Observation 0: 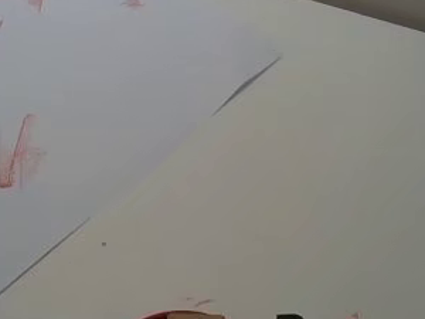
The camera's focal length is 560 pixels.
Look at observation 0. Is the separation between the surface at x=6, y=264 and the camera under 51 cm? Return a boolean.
True
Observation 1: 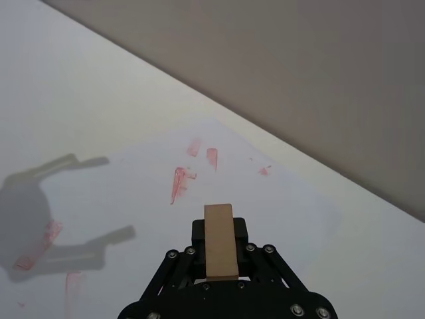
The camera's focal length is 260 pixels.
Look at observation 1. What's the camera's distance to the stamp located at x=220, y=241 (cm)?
Around 14 cm.
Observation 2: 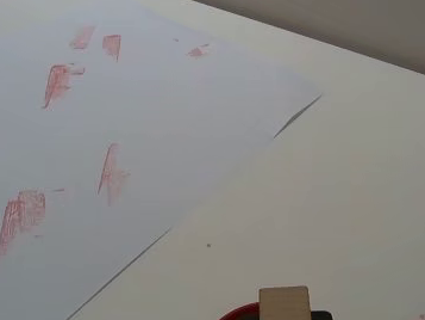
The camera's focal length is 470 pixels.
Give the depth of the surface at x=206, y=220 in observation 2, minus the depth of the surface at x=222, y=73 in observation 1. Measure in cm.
-13 cm.
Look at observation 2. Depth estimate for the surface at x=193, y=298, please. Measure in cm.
Around 22 cm.
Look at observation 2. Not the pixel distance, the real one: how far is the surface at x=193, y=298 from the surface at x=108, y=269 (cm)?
Around 4 cm.
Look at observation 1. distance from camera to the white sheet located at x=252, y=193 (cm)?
Around 29 cm.
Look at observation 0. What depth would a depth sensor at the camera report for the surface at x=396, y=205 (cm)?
Around 27 cm.
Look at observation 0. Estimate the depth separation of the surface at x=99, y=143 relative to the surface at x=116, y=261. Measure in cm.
Around 4 cm.
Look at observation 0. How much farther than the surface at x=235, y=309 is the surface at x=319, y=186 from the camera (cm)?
Around 5 cm.
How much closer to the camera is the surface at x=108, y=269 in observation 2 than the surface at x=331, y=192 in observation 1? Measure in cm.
8 cm.
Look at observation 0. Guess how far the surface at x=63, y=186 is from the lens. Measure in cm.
Around 26 cm.
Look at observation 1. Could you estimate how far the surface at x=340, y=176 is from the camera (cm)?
Around 34 cm.
